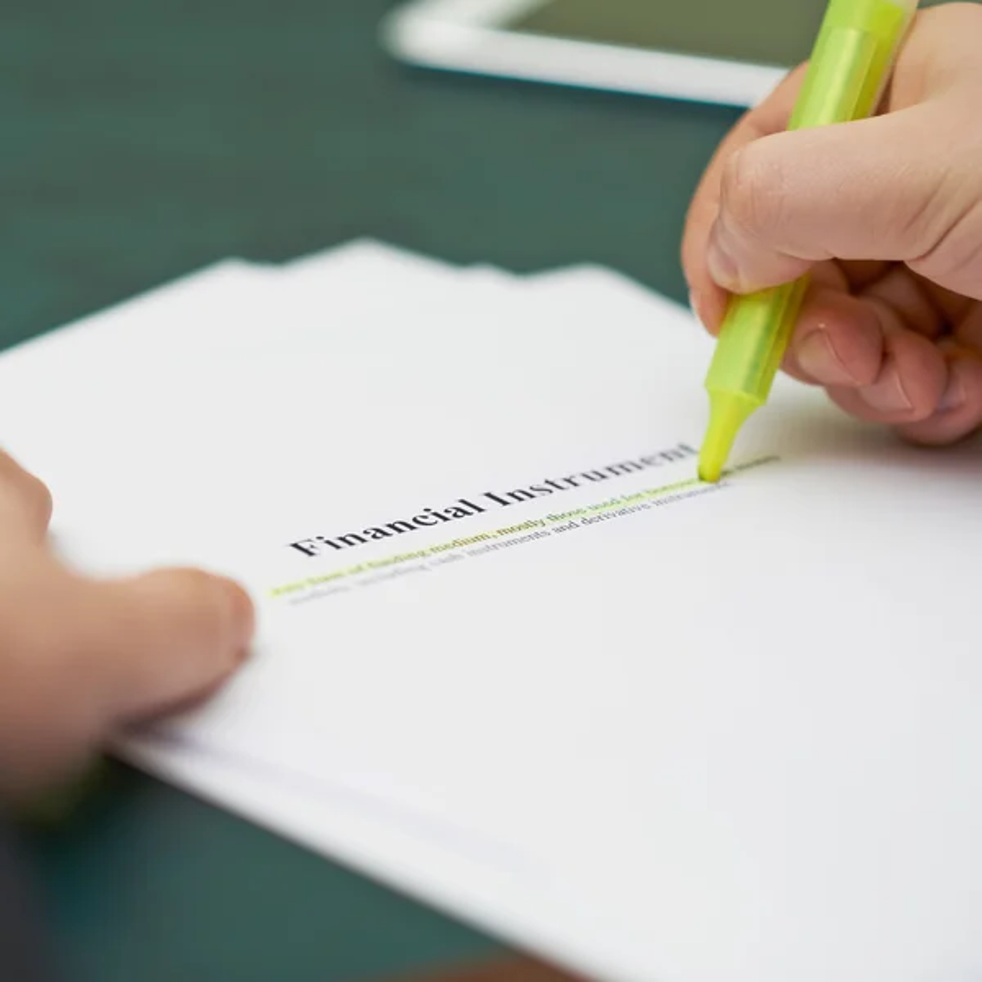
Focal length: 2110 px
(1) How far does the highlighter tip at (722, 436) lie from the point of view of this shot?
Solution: 419 mm.
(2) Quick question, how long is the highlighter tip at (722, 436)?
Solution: 18 mm.
